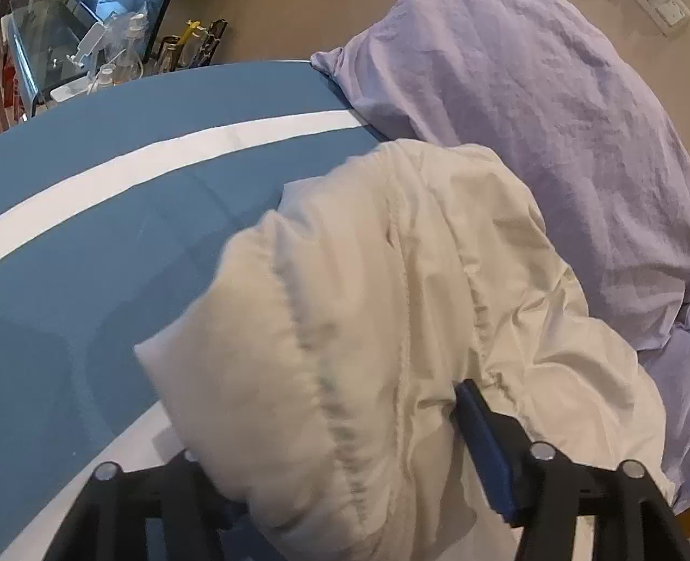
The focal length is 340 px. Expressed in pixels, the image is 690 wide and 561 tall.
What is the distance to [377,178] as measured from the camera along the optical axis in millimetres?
121

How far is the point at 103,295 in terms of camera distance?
12.3 cm

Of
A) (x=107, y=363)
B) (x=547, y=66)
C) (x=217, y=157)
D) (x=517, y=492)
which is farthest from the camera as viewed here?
(x=547, y=66)

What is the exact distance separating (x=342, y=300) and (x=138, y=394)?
3.92 inches

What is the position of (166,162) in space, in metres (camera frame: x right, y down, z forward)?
(-0.112, -0.074, 0.177)

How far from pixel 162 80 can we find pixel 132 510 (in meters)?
0.289

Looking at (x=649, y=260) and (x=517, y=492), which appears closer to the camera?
(x=517, y=492)

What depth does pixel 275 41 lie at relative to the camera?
55.4cm

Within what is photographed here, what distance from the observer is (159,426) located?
0.111 m

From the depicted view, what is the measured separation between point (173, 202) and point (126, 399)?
10.8cm

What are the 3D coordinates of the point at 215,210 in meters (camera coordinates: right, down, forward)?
(-0.075, -0.041, 0.181)

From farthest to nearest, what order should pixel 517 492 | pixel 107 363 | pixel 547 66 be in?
pixel 547 66, pixel 107 363, pixel 517 492

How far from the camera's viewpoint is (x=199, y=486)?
6.5 cm

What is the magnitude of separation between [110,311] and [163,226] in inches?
2.18

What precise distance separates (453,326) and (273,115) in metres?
0.236

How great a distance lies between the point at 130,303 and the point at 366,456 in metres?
0.122

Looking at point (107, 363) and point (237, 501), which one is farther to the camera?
point (107, 363)

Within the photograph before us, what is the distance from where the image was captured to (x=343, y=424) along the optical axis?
2.96 inches

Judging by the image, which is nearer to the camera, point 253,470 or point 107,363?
point 253,470

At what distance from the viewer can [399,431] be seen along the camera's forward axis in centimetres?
9.6

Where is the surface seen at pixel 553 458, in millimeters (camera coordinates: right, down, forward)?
(53, 45, 65)

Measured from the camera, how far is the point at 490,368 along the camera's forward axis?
132 millimetres

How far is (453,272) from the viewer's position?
124 millimetres
